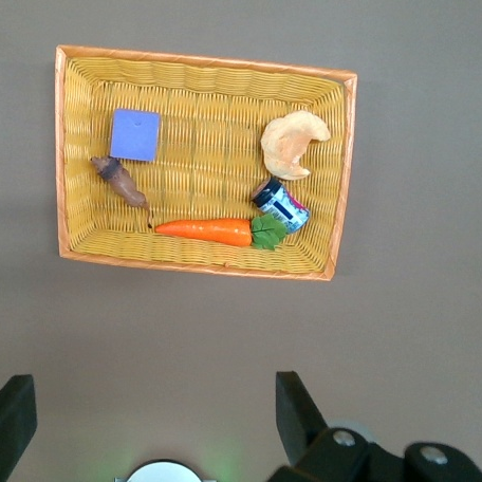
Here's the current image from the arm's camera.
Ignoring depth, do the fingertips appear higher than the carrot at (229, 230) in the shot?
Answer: no
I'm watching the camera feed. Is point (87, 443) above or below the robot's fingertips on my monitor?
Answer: below
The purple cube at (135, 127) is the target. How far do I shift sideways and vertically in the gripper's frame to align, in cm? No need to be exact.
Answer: 5 centimeters to the left, then 15 centimeters up
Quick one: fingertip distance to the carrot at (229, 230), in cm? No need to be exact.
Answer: 45 centimeters
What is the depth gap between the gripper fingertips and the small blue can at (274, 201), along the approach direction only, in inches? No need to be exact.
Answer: 16 inches
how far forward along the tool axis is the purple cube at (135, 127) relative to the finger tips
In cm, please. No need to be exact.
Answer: 40 centimeters
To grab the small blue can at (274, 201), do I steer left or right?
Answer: right
